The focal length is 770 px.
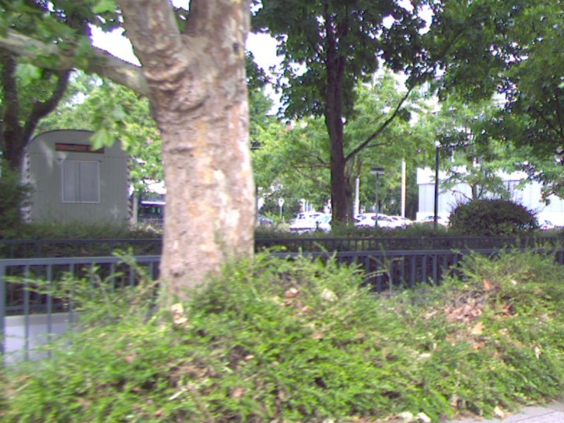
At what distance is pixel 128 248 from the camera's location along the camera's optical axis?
5242mm

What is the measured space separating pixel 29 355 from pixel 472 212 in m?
13.0

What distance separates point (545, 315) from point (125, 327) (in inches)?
135

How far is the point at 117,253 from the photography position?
5980 mm

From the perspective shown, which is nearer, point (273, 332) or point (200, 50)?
point (273, 332)

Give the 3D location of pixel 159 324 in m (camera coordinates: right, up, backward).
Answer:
(-0.70, -0.65, -4.79)

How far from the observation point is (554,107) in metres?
21.6

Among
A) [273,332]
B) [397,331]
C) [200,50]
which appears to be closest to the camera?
[273,332]

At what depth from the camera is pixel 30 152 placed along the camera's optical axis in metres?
16.9

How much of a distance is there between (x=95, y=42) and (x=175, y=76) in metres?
1.17

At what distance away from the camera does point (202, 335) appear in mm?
4526

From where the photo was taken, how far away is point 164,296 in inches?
190

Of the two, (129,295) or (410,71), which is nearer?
(129,295)

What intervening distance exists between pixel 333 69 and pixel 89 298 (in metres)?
14.1

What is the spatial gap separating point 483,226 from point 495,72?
9.13 metres

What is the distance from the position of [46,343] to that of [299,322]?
1.46 metres

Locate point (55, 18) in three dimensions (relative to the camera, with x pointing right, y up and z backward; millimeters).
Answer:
(-1415, 1187, -5308)

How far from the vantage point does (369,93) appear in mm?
30048

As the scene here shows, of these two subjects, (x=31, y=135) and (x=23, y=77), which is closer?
(x=23, y=77)

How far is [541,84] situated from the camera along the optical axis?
824 inches

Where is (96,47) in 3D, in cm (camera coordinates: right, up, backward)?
(-124, 108, -564)

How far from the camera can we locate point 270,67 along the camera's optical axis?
21911 mm

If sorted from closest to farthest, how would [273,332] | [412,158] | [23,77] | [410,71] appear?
[273,332]
[23,77]
[410,71]
[412,158]
